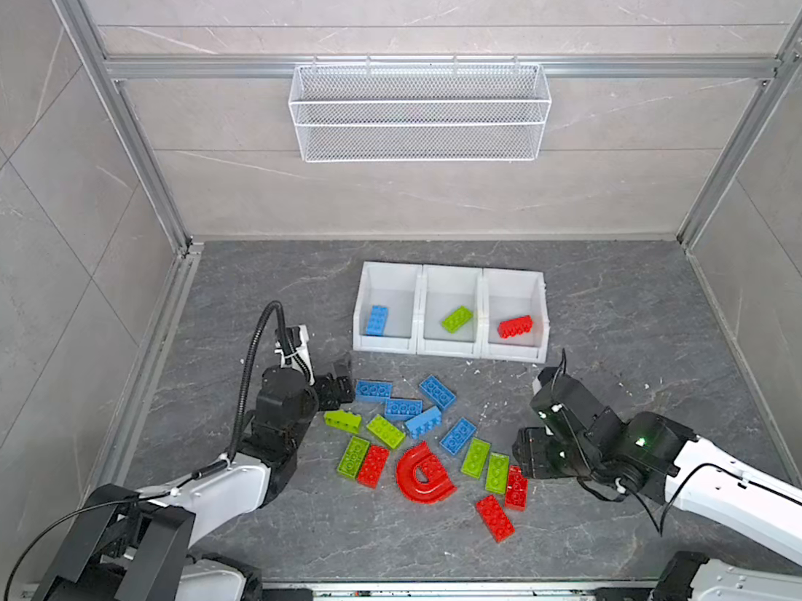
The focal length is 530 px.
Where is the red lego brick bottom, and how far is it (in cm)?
(500, 527), 81.2 cm
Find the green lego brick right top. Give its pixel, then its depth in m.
(455, 321), 1.078 m
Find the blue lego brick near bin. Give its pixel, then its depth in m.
(376, 320), 1.069 m
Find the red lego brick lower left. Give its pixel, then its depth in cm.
(373, 465), 87.7 cm
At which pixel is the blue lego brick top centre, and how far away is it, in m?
(442, 395), 0.958 m
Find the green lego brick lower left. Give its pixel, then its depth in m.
(351, 458), 0.890 m
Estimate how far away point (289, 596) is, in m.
0.761
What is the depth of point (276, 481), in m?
0.661
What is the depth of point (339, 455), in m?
0.894
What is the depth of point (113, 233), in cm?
100.7
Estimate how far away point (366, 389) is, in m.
0.963
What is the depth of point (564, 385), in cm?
62.3
